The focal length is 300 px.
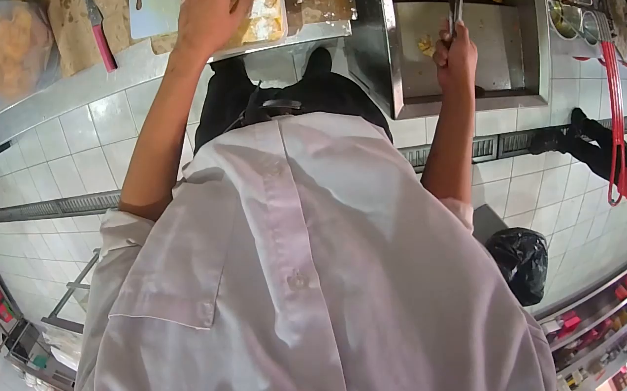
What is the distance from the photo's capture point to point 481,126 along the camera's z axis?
4.477 ft

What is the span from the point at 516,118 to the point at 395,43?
4.387 ft

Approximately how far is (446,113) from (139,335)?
1.571 ft

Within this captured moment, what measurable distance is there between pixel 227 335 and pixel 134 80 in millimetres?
537

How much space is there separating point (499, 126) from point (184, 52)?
1.525m

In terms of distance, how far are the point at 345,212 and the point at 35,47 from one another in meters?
0.684

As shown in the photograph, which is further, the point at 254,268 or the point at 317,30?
the point at 317,30

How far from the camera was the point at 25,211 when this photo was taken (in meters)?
1.596

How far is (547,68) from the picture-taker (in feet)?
1.575

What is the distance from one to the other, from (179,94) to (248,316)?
11.36 inches

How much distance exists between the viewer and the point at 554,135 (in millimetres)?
1429

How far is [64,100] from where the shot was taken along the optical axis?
49.3 cm

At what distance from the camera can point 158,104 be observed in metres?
0.335

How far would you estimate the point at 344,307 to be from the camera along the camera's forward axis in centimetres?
18.7

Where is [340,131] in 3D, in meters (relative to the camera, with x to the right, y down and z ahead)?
(0.027, -0.063, 0.293)

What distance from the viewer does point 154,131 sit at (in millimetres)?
334

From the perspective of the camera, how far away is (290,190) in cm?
24.7

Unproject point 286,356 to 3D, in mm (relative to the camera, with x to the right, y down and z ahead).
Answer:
(-14, 98, 163)

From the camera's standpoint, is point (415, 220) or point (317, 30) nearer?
point (415, 220)

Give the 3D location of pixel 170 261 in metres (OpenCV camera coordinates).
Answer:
(-0.110, 0.054, 0.213)
